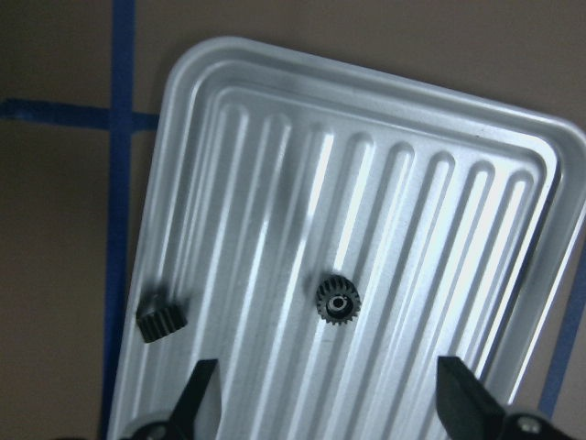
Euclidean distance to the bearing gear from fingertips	55 millimetres
